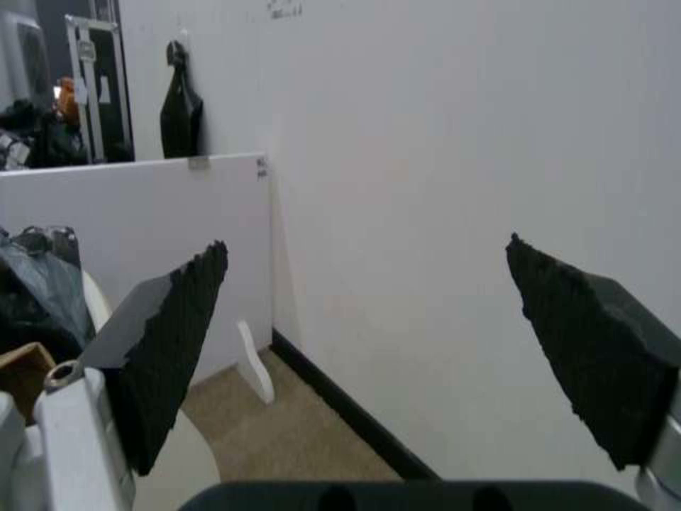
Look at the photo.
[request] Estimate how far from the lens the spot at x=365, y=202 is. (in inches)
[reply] 25.3 inches
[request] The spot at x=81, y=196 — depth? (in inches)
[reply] 23.1 inches
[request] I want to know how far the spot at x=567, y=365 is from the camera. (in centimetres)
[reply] 9.7 centimetres
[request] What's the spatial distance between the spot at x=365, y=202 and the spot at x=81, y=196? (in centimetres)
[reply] 48.9 centimetres
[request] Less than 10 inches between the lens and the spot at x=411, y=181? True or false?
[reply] false
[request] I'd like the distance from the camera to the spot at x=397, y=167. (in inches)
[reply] 22.8 inches
